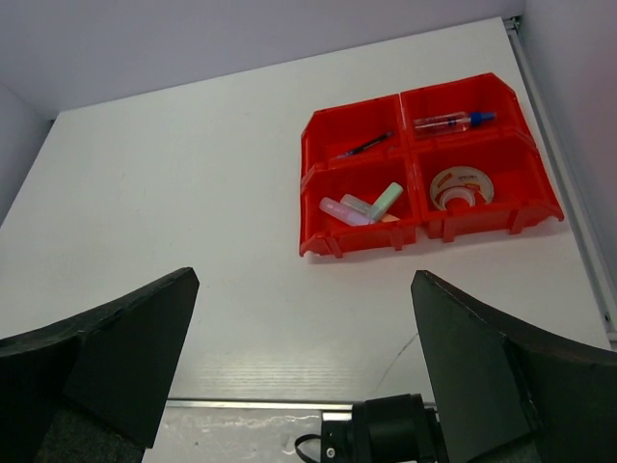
Prompt: Is the spot at 266,344 nearer than 24cm to the camera or not? Return a boolean.
Response: False

Prompt: Estimate the camera's range to the spot at 352,306. (in centimetres)
Response: 54cm

Prompt: Need to know if the spot at 595,225 is further from the camera than the spot at 371,95. Return a boolean.
Response: False

Prompt: Of the two, the spot at 360,345 and the spot at 549,80, which one is farther back?
Response: The spot at 549,80

